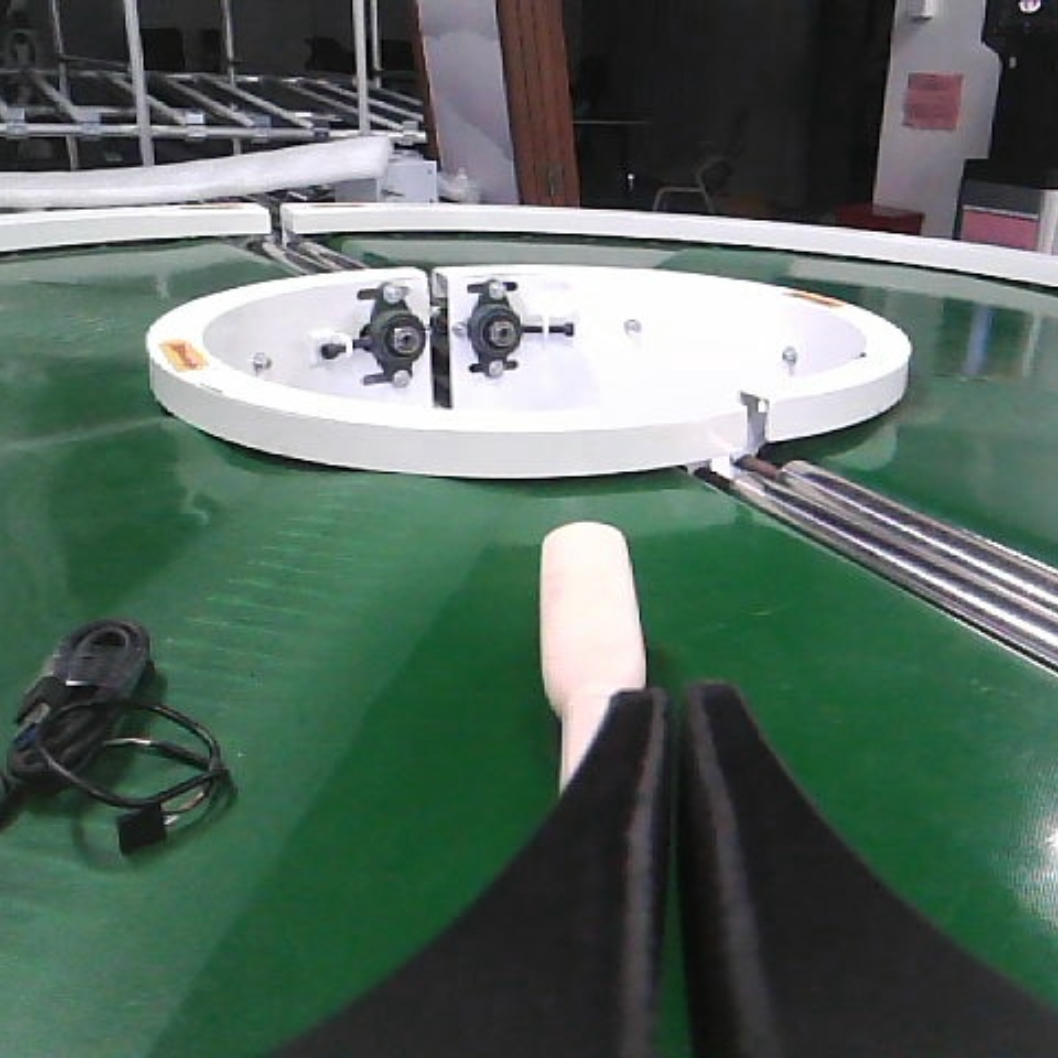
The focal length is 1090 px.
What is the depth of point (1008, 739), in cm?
45.3
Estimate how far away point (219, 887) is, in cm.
35.3
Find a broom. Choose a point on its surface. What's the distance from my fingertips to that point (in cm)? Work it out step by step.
Where the fingertips would meet: pixel (673, 767), depth ≈ 12.0 cm
Broom: pixel (589, 618), depth ≈ 41.3 cm
Forward = object depth - fingertip depth = 41.3 - 12.0 = 29.3 cm
Right of the fingertips ≈ -3.1 cm
Down from the fingertips ≈ 1.7 cm
Straight-line distance = sqrt(forward^2 + right^2 + down^2) = sqrt(29.3^2 + (-3.1)^2 + 1.7^2) = 29.5 cm
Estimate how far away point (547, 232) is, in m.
1.729
